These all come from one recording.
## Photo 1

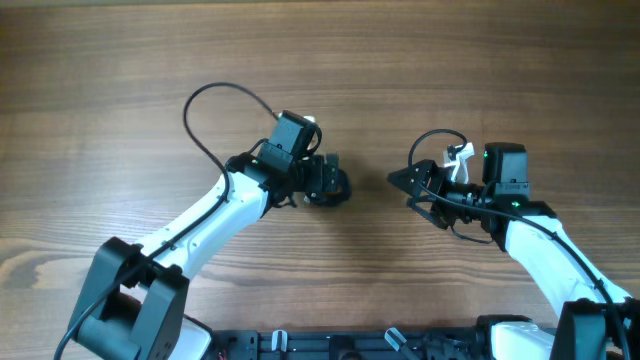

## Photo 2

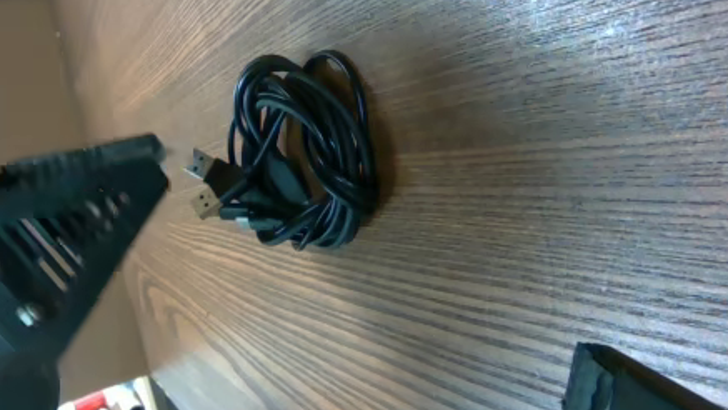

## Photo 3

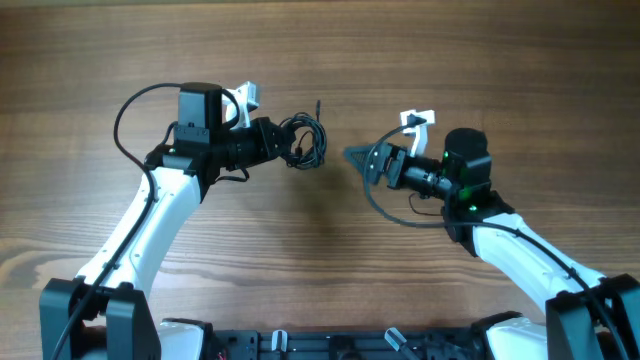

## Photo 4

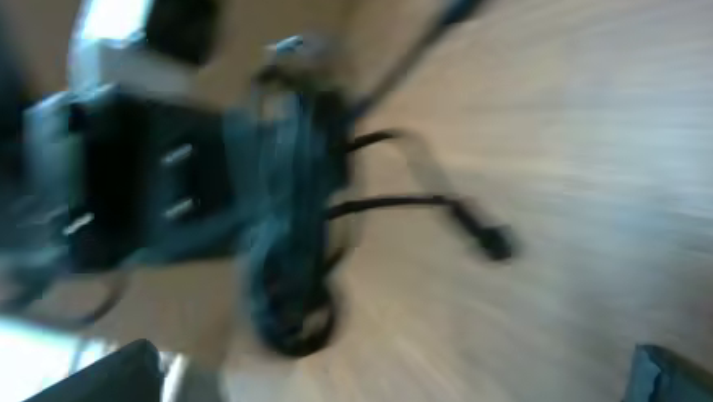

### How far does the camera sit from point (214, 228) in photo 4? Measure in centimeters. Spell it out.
twenty centimetres

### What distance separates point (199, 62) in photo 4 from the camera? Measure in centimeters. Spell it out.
twenty-five centimetres

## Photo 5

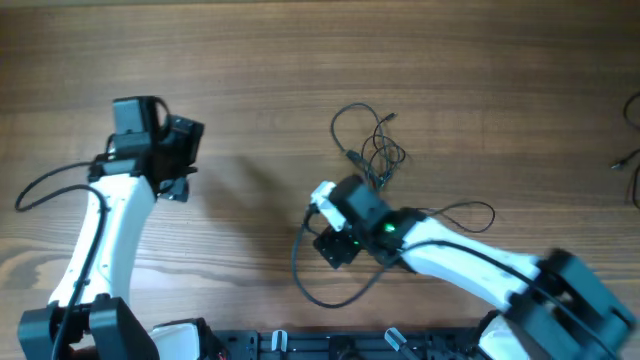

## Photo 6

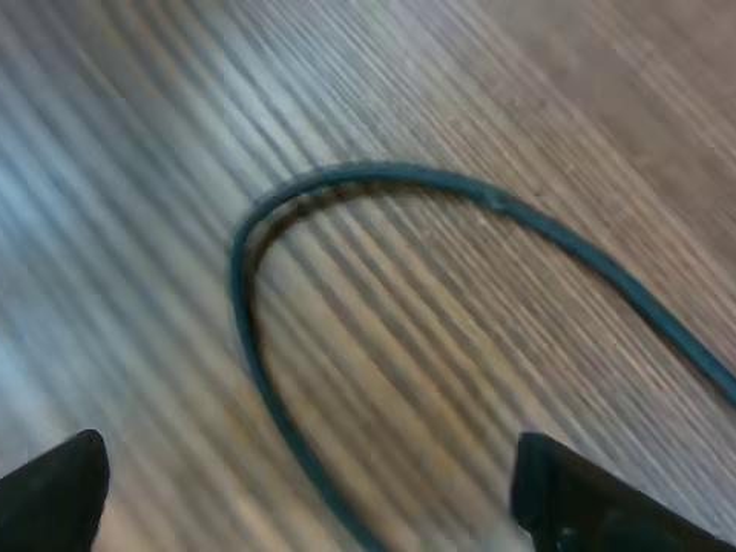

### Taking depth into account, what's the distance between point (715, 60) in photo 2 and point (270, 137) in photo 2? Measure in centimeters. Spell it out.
seventeen centimetres

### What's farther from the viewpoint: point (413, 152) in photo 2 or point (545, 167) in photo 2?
point (413, 152) in photo 2

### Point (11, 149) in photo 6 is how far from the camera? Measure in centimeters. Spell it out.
twelve centimetres

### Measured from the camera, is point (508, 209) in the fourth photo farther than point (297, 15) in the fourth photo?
no

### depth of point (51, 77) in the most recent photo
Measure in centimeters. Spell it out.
twelve centimetres

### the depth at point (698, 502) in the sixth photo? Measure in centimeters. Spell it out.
eleven centimetres

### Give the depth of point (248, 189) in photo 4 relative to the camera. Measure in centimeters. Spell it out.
twenty centimetres

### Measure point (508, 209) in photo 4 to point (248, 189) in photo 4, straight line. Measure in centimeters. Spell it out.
twenty centimetres

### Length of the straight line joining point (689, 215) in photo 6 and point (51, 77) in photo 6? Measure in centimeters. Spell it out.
sixteen centimetres

